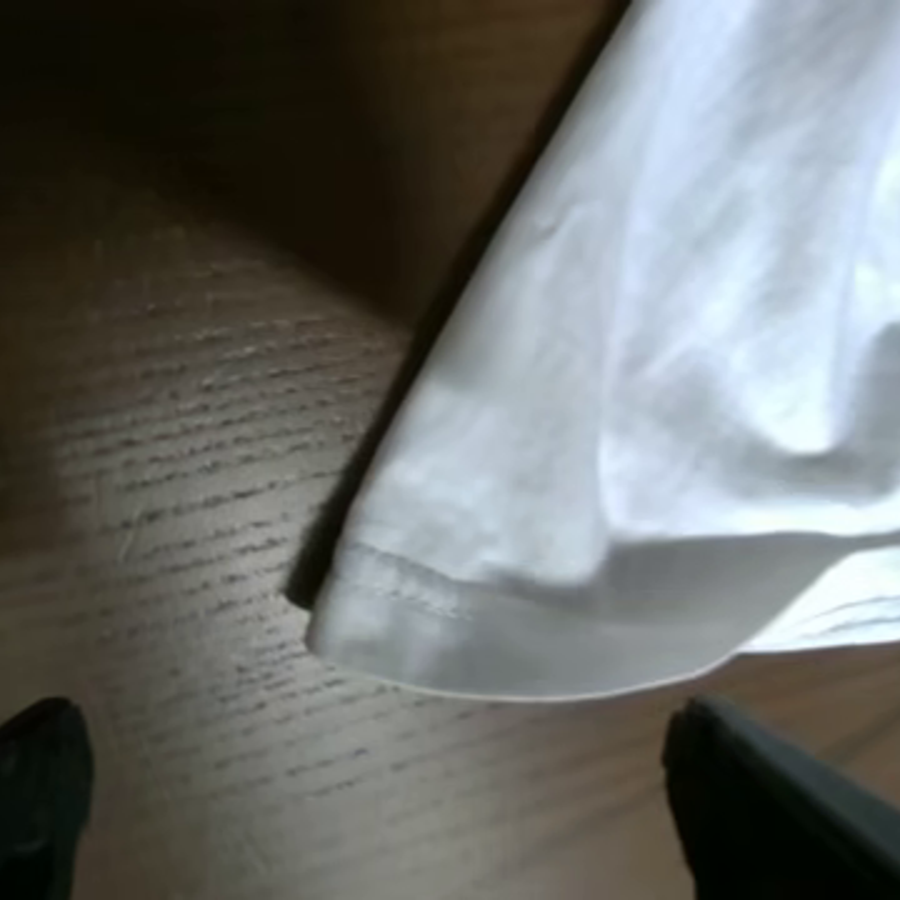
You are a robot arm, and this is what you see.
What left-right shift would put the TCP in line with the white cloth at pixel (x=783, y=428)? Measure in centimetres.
right by 8.0 centimetres

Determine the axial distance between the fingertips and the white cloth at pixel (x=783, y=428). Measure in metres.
0.074 metres

